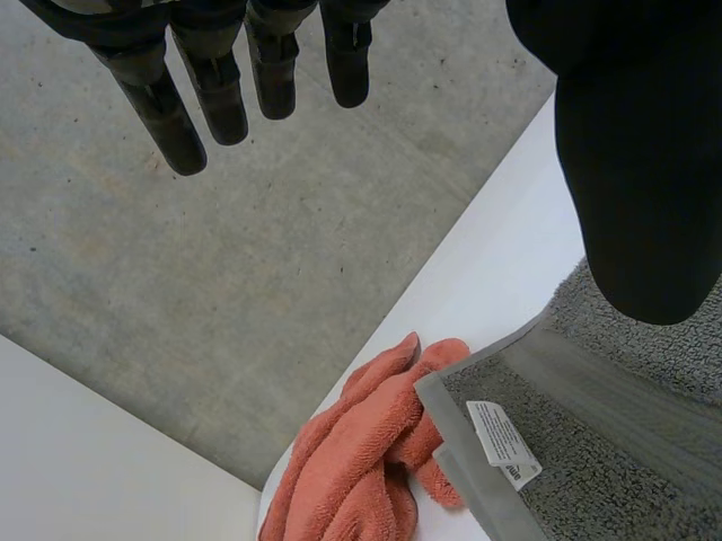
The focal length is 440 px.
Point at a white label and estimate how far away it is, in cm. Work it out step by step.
Pixel: (502, 443)
Edge pixels: (473, 401), (527, 483)
Size in the image = √((527 - 473)² + (483 - 401)²) = 98 px
Real size ≈ 5.5 cm
Distance from the camera = focal length × real size / size in the image = 440 × 5.5 / 98 = 24.7 cm
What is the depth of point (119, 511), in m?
0.488
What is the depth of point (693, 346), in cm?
20.8
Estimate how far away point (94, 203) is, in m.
0.620
